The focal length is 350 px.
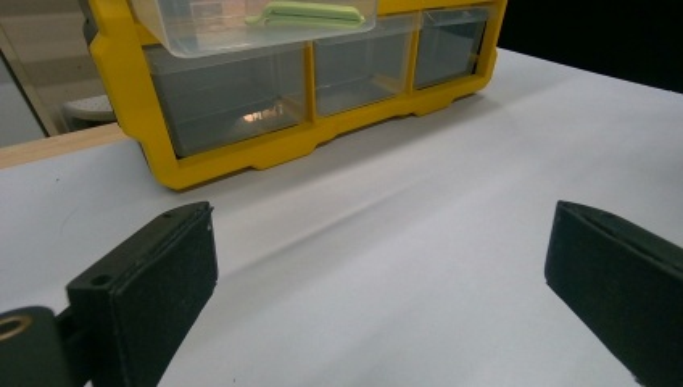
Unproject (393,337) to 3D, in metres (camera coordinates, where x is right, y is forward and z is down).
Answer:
(0.027, 0.179, 0.074)

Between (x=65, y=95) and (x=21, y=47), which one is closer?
(x=21, y=47)

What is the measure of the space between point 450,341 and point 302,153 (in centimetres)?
19.6

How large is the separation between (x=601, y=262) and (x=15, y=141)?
58.32 inches

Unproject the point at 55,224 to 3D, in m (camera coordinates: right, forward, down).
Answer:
(-0.198, 0.240, 0.022)

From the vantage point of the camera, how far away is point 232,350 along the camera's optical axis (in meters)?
0.172

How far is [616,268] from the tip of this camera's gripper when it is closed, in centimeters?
6.4

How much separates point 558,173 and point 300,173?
224 millimetres

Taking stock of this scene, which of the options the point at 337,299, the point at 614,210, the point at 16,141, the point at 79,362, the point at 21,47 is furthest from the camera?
the point at 16,141

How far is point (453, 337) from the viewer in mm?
180

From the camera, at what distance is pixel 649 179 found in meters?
0.299

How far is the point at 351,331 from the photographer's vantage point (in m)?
0.182

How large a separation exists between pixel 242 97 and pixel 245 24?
0.113 metres

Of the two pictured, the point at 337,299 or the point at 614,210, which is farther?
the point at 614,210

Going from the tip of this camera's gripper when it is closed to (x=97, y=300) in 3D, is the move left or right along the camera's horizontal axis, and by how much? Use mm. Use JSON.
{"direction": "left", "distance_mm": 48}

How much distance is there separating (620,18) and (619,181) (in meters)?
0.674

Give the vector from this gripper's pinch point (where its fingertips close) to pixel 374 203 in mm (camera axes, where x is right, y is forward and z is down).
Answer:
(15, 152, 0)

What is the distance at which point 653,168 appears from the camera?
31.3 cm

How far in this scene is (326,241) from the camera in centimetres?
23.3

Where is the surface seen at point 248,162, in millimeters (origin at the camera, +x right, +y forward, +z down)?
(-76, 284, -26)

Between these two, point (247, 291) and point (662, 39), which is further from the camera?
point (662, 39)

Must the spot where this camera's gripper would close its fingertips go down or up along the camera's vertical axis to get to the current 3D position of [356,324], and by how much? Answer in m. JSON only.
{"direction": "down", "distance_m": 0.062}

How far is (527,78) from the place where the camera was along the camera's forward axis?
0.495 m

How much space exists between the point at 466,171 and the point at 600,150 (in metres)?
0.149

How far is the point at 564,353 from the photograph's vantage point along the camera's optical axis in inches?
6.86

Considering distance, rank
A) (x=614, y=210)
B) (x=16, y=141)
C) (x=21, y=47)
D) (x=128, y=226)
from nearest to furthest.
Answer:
(x=128, y=226)
(x=614, y=210)
(x=21, y=47)
(x=16, y=141)

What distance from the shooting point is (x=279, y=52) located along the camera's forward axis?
25.6cm
